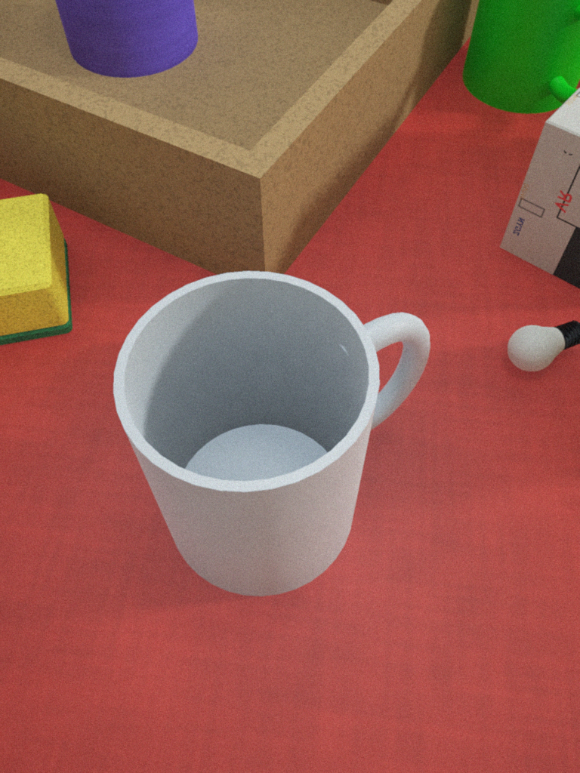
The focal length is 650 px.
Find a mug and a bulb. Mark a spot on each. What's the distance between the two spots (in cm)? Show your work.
Mug: pixel (257, 417), depth ≈ 28.5 cm
Bulb: pixel (541, 344), depth ≈ 29.3 cm
Offset in the image plane ≈ 13.1 cm
Depth offset = 29.3 − 28.5 = 0.8 cm
Distance = √(offset in the image plane² + depth offset²) = √(13.1² + 0.8²) = 13.1 cm
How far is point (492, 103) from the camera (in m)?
0.42
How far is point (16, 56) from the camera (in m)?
0.45
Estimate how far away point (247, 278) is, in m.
0.21
